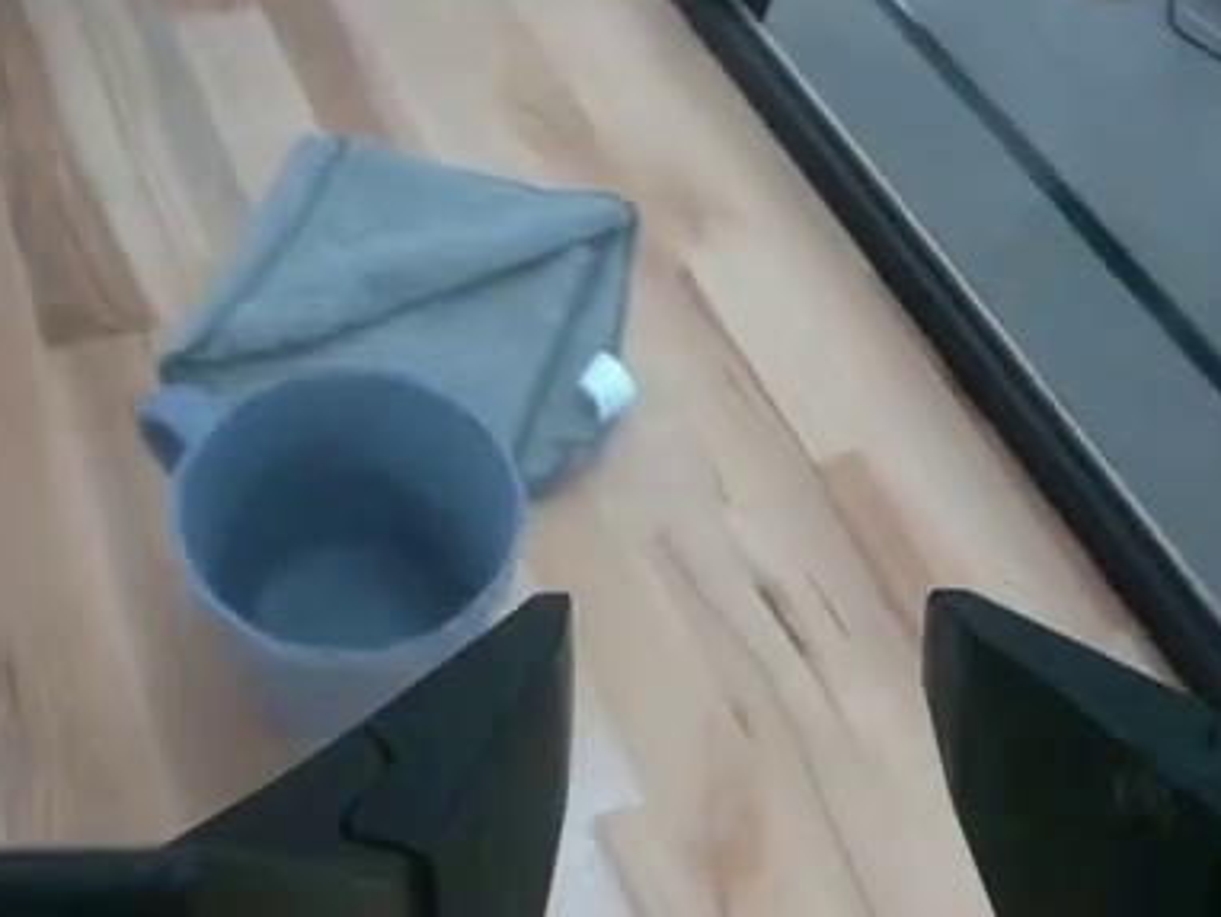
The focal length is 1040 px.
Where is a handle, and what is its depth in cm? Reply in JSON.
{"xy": [180, 410], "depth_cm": 36.7}
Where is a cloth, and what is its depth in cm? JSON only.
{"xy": [423, 269], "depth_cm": 41.4}
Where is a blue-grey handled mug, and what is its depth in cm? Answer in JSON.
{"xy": [343, 477], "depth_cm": 31.9}
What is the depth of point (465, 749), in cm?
7.0
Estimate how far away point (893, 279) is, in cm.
50.7
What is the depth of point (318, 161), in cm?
43.8
